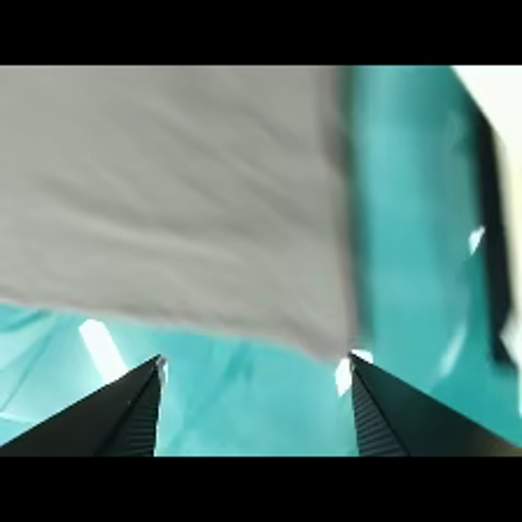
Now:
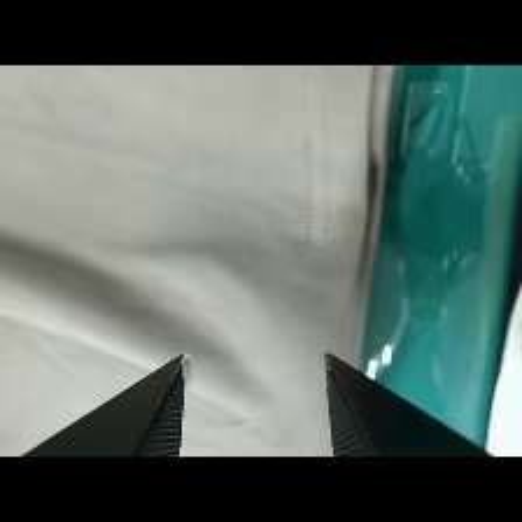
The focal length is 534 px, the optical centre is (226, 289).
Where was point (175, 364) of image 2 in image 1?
on the gripper
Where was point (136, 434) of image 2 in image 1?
on the gripper
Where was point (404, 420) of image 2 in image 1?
on the gripper
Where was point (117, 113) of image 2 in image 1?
out of view
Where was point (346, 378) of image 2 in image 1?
on the gripper
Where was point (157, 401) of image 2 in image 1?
on the gripper
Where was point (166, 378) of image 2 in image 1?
on the gripper
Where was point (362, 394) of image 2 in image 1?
on the gripper
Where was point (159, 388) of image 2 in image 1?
on the gripper
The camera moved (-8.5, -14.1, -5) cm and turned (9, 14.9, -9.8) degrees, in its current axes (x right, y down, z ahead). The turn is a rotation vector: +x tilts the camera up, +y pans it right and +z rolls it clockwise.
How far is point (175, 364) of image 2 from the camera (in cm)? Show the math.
Match in image 1: it moves with the camera, so can't triangulate
Estimated depth ≈ 15.5 cm
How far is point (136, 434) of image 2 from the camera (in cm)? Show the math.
Match in image 1: it moves with the camera, so can't triangulate
Estimated depth ≈ 11.3 cm
